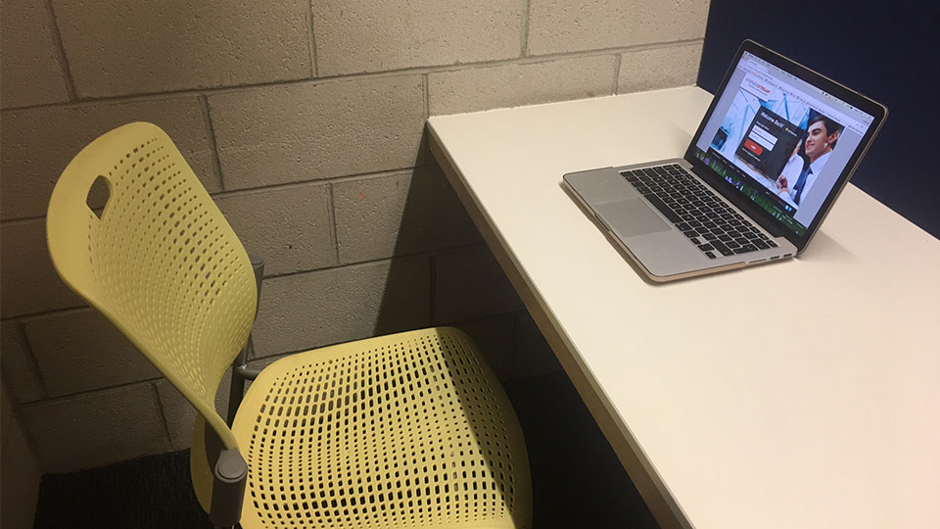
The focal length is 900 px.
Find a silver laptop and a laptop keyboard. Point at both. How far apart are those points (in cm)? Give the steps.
Silver laptop: at (739, 172), depth ≈ 129.2 cm
Laptop keyboard: at (698, 211), depth ≈ 126.8 cm
Offset in the image plane ≈ 8.6 cm
Depth offset = 129.2 - 126.8 = 2.4 cm
Distance = √(offset in the image plane² + depth offset²) = √(8.6² + 2.4²) = 8.9 cm
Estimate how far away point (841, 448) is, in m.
0.933
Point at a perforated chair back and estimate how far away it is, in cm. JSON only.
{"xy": [155, 261], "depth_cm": 109.4}
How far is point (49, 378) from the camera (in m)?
1.579
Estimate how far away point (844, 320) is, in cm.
108.8
